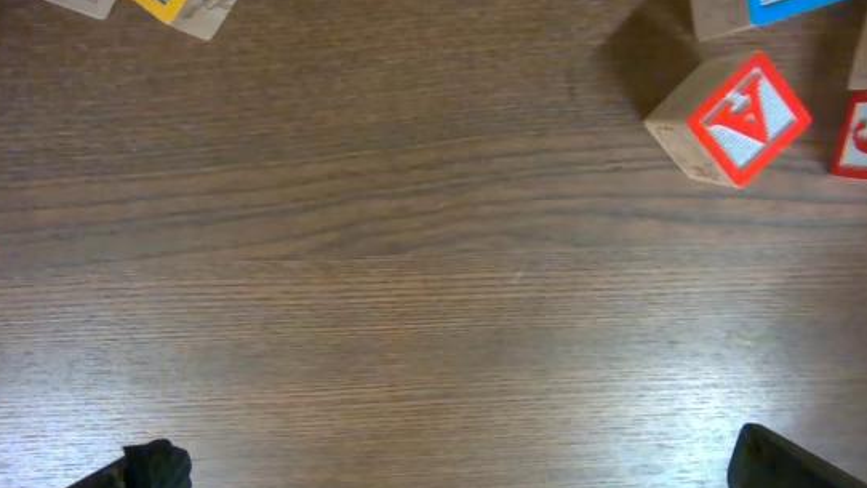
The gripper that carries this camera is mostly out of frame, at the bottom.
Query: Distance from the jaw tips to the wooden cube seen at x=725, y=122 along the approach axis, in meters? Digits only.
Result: 0.10
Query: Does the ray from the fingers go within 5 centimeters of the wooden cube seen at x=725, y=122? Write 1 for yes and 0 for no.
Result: 0
